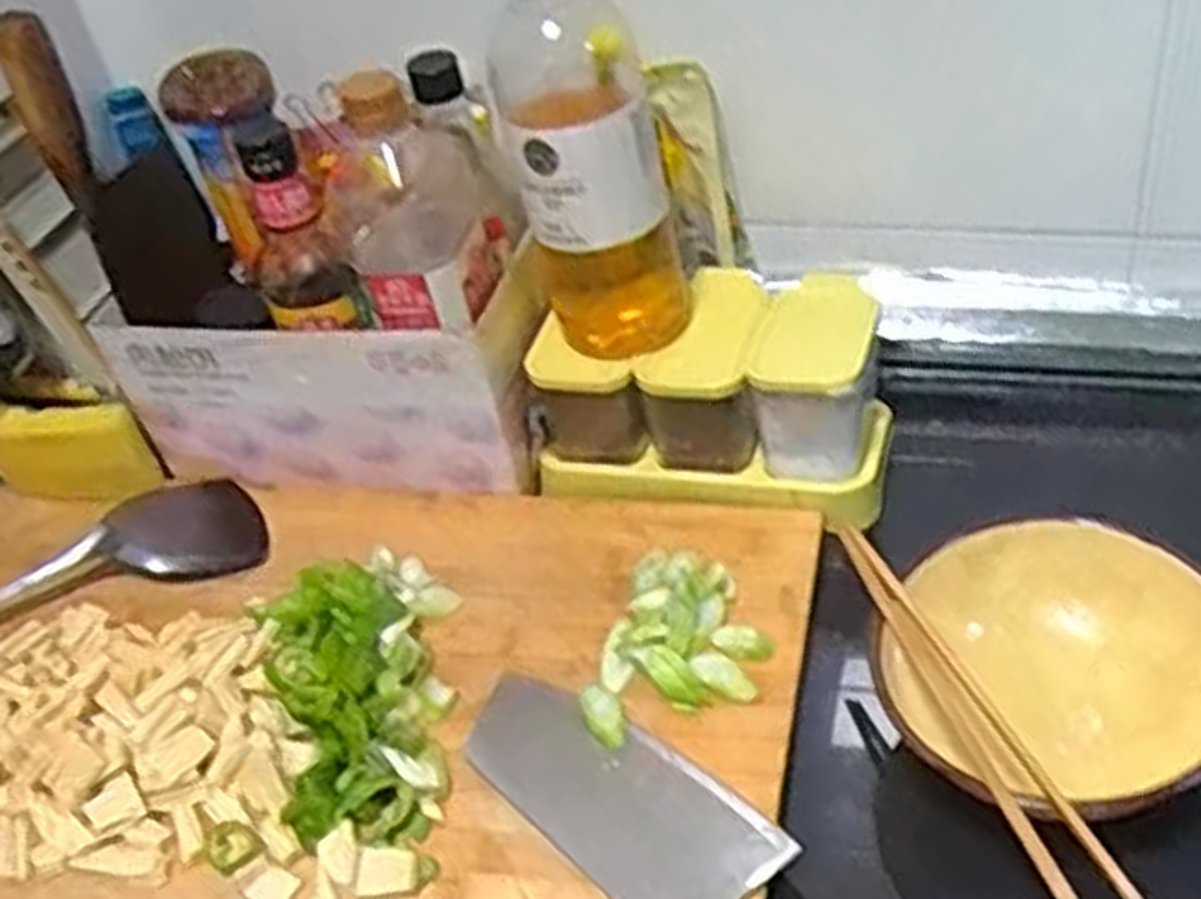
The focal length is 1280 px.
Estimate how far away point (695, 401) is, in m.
0.742
